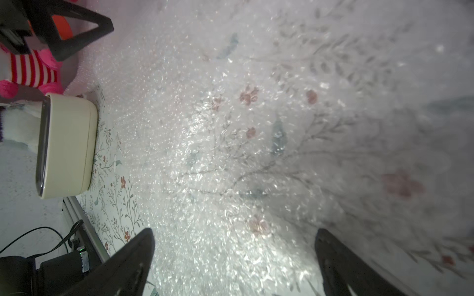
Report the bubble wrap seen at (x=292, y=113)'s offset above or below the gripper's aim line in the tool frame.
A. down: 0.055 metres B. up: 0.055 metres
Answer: B
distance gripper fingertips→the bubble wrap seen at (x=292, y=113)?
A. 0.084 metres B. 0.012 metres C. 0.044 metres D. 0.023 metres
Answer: A
